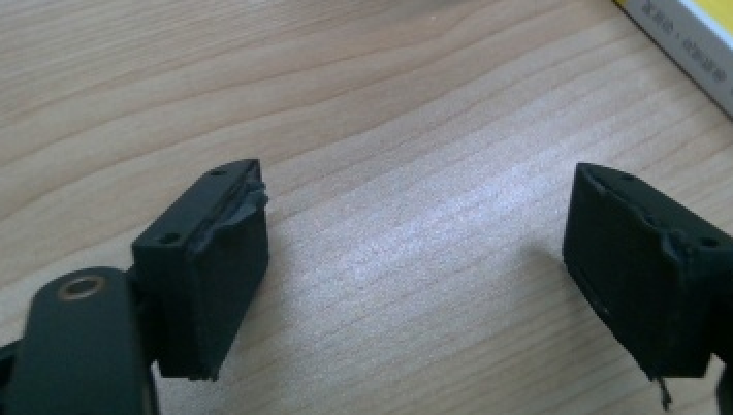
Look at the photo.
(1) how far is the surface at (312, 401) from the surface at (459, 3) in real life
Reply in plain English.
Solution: The surface at (312, 401) lies at a distance from the surface at (459, 3) of about 125 millimetres.
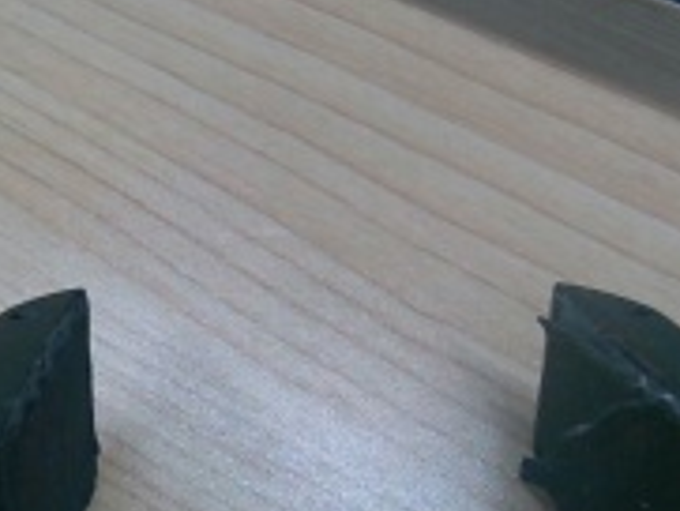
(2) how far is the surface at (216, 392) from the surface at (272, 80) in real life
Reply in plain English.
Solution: The surface at (216, 392) lies at a distance from the surface at (272, 80) of about 60 millimetres.
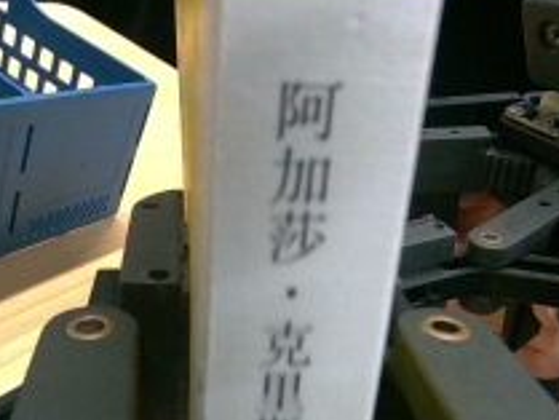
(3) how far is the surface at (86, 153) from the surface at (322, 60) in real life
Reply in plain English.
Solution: The surface at (86, 153) lies at a distance from the surface at (322, 60) of about 269 millimetres.
